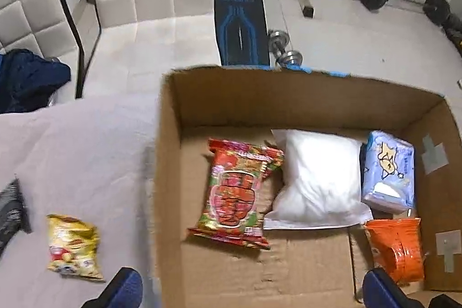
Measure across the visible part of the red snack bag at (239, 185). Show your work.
True span ≈ 11.4 cm
Edge pixels: (228, 244), (247, 143)
Span in pixels = √((247 − 228)² + (244 − 143)²) = 103 px
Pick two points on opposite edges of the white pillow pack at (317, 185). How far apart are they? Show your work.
True span ≈ 10.5 cm
Edge pixels: (316, 133), (318, 226)
Span in pixels = √((318 − 316)² + (226 − 133)²) = 93 px
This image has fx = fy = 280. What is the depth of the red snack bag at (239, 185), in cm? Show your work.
Depth = focal length × true span ÷ span in pixels = 280 × 11.4 ÷ 103 = 31.0 cm
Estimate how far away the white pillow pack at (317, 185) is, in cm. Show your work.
Depth = focal length × true span ÷ span in pixels = 280 × 10.5 ÷ 93 = 31.6 cm
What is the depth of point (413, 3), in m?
1.851
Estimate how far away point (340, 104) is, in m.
0.314
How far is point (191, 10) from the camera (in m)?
0.801
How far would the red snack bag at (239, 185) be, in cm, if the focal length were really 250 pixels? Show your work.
Depth = focal length × true span ÷ span in pixels = 250 × 11.4 ÷ 103 = 27.7 cm
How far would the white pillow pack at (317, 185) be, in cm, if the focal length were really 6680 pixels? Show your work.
Depth = focal length × true span ÷ span in pixels = 6680 × 10.5 ÷ 93 = 754.2 cm
